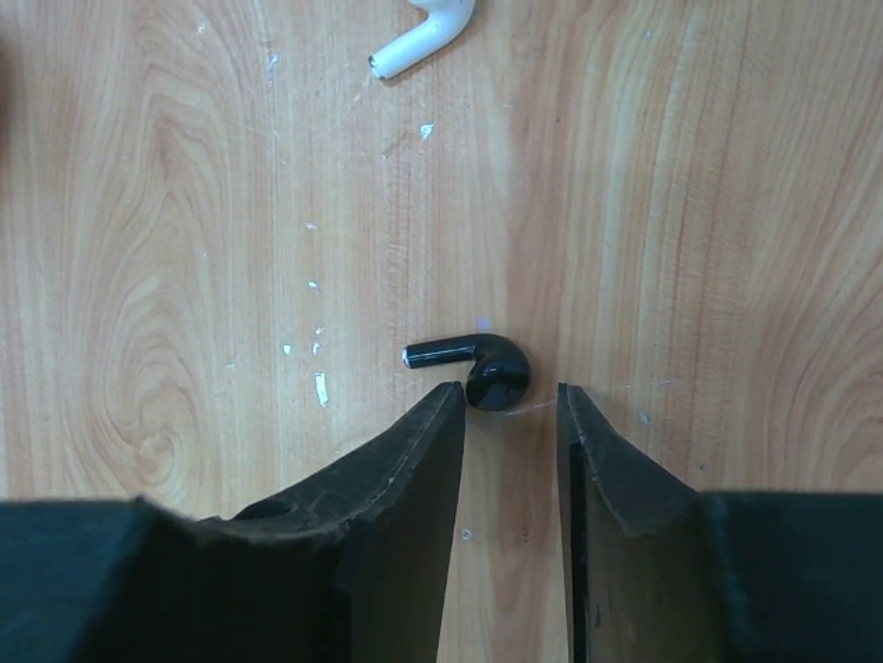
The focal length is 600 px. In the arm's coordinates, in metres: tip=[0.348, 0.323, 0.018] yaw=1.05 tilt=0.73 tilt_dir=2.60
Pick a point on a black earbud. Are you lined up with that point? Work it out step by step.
Black earbud: at (499, 375)
Going straight down, the gripper lands at: (504, 402)
Error right in the image ~ -0.001 m
Error up in the image ~ 0.008 m
Image right, in the arm's axes = (cos(yaw), sin(yaw)) = (cos(1.05), sin(1.05)) = (0.498, 0.867)
Image up, in the arm's axes = (-sin(yaw), cos(yaw)) = (-0.867, 0.498)
Move = error right * image right + error up * image up = -0.001 * (0.498, 0.867) + 0.008 * (-0.867, 0.498) = (-0.007, 0.003) m
Goal = tip + move = (0.348, 0.323) + (-0.007, 0.003) = (0.341, 0.326) m
Length of the move = sqrt((-0.007)**2 + 0.003**2) = 0.008 m
Lined up (within 0.02 m)? 0.008 < 0.02, so yes
